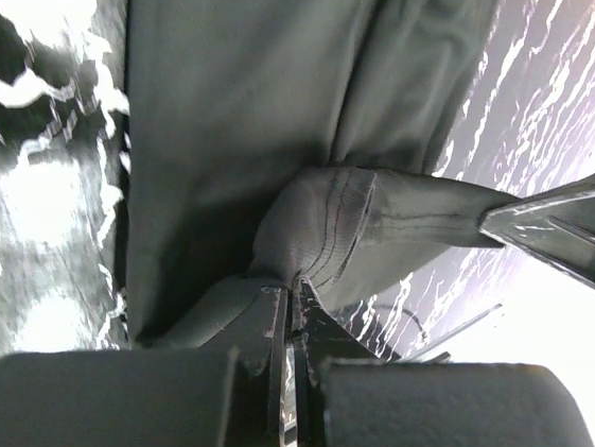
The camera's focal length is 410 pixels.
1. Which lies at a shorter distance from the camera: point (473, 288) or point (470, 201)?
A. point (470, 201)
B. point (473, 288)
A.
2. Estimate the distance between the camera and point (390, 51).
A. 5.6 cm
B. 45.7 cm
C. 11.2 cm
D. 22.7 cm
D.
3. So how far is point (257, 97) from point (390, 51)?
A. 5.5 cm
B. 3.4 cm
C. 2.1 cm
D. 8.8 cm
D.
4. Checking: how far is point (257, 97) from my camera right now?
A. 10.6 cm
B. 33.3 cm
C. 18.8 cm
C.
